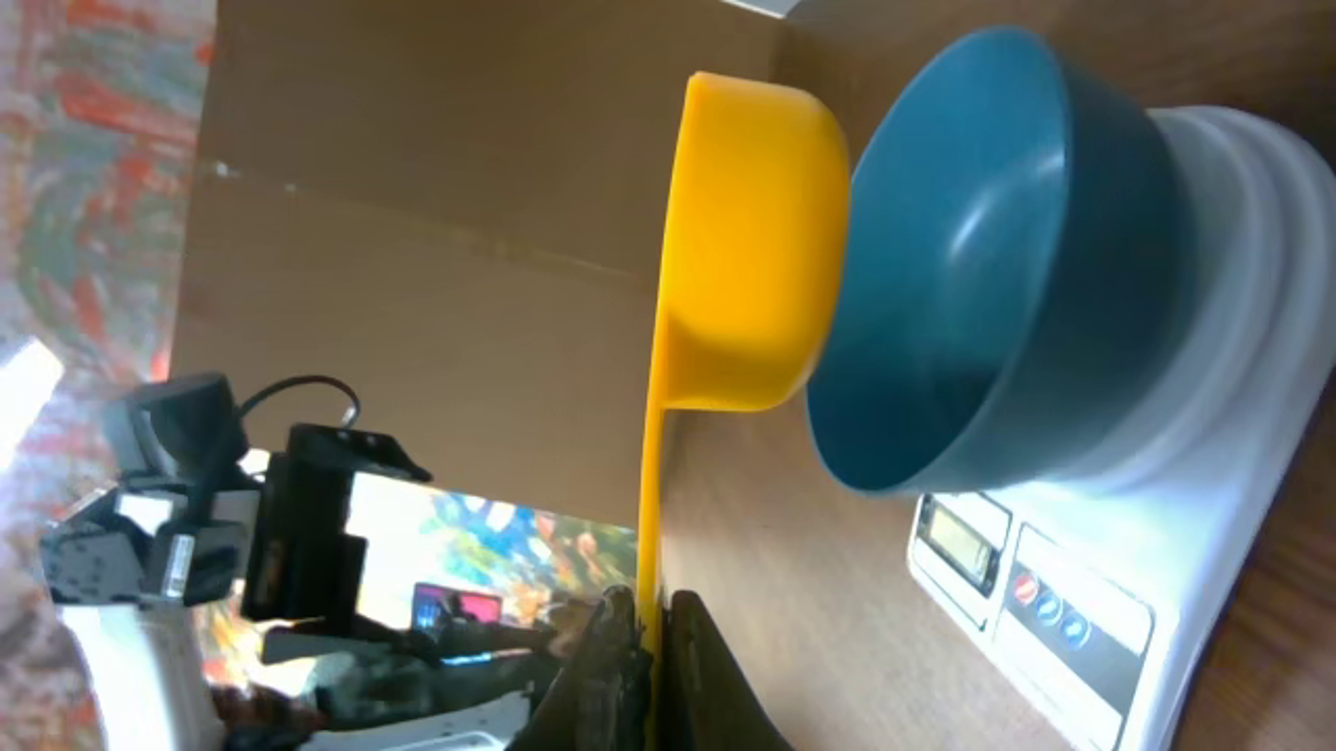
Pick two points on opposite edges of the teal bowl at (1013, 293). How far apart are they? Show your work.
Actual size ≈ 12.8 cm
Edges: (965, 490), (1061, 60)
Size in pixels = sqrt((1061 - 965)^2 + (490 - 60)^2) = 441 px
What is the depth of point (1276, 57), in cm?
23.5
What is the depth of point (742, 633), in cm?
61.1
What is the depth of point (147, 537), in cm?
43.5
